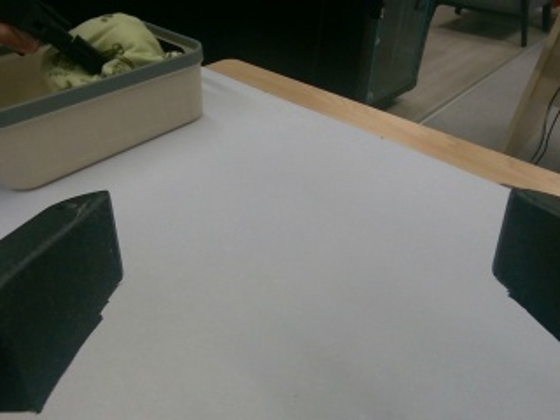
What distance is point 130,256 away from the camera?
323mm

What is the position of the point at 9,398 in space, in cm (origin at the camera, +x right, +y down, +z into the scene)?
(-4.3, 3.0, 6.0)

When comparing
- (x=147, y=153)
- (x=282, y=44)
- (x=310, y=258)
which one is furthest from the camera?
(x=282, y=44)

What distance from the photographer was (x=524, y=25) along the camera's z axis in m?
2.896

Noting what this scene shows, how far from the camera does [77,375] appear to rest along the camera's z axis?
9.65 inches

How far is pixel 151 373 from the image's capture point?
0.246 metres

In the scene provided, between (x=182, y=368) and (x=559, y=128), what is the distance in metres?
2.285

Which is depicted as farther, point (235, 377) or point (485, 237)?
point (485, 237)

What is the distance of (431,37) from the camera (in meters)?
2.994

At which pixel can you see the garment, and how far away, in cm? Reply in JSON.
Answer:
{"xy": [112, 41], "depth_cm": 41.9}

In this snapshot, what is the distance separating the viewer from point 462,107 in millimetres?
2059

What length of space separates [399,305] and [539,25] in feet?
12.912

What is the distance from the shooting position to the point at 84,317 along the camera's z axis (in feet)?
0.244

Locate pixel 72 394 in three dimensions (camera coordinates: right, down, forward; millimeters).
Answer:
(-129, 115, 236)

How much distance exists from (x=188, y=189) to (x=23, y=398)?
34.1cm

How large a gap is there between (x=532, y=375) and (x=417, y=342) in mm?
72

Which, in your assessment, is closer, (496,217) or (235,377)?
(235,377)

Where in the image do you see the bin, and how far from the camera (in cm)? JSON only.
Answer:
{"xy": [84, 119], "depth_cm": 38.2}

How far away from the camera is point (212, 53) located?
3.835 feet
